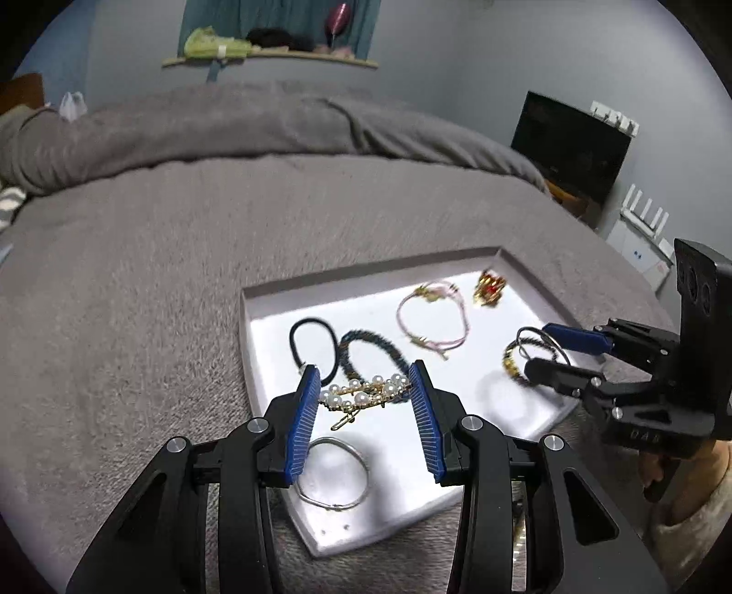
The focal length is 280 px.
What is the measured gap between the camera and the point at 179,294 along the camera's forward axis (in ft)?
0.741

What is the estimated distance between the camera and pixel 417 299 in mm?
271

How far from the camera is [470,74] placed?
5.455 ft

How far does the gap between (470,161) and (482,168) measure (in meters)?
0.055

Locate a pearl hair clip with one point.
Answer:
(365,393)

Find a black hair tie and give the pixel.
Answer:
[314,345]

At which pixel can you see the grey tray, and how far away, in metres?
[366, 272], 0.251 metres

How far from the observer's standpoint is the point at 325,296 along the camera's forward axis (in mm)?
244

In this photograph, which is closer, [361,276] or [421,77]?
[361,276]

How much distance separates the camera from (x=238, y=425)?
0.521 ft

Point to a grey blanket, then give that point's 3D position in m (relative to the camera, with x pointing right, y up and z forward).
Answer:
(137, 283), at (-0.236, 0.019, 0.221)

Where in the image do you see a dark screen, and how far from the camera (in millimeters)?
(572, 146), 1050 millimeters

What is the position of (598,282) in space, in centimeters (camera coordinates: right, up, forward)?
(42.7, 3.6, 38.7)

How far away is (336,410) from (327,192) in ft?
1.246

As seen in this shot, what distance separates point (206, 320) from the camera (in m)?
0.213

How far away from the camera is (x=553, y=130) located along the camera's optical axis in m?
1.120

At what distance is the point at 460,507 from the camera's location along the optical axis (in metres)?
0.137

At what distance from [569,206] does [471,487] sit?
1.610 metres

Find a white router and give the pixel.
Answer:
(641, 229)

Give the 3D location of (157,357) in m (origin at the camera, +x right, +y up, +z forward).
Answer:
(-0.164, -0.044, 0.175)

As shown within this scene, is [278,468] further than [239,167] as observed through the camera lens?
No

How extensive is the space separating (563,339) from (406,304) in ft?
0.482

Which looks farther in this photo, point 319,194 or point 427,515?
point 319,194
